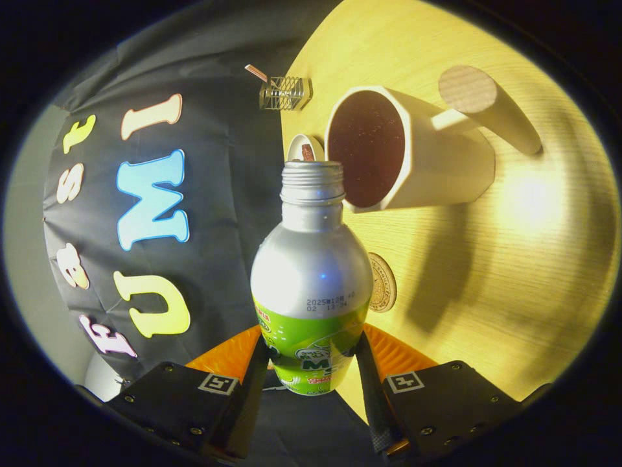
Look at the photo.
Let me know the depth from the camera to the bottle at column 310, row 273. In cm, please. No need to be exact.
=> 8
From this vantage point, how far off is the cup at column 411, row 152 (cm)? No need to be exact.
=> 9
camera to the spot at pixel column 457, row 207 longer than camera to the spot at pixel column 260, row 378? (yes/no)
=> Yes.
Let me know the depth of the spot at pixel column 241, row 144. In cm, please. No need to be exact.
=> 63
